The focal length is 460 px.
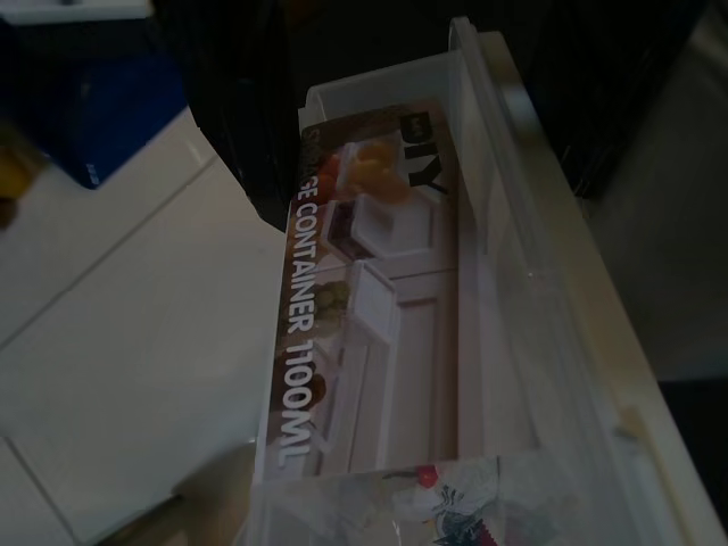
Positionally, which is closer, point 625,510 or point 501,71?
point 625,510

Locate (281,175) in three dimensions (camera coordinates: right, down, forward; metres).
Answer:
(-0.016, -0.018, 0.089)

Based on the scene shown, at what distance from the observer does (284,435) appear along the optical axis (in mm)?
74

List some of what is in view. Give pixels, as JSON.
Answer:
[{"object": "clear storage container", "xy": [399, 307]}]

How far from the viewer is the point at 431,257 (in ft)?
0.282

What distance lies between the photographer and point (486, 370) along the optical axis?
0.272 ft

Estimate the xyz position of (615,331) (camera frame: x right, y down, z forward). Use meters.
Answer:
(0.037, 0.009, 0.068)

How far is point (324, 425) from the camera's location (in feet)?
0.246

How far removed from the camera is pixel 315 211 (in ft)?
0.288

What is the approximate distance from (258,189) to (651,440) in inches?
3.04

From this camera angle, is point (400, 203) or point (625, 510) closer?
point (625, 510)

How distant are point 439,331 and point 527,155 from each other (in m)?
0.034

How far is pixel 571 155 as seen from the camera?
8.6 centimetres

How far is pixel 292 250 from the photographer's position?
84 mm

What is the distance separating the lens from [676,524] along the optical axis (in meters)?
0.061

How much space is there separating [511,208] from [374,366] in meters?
0.036
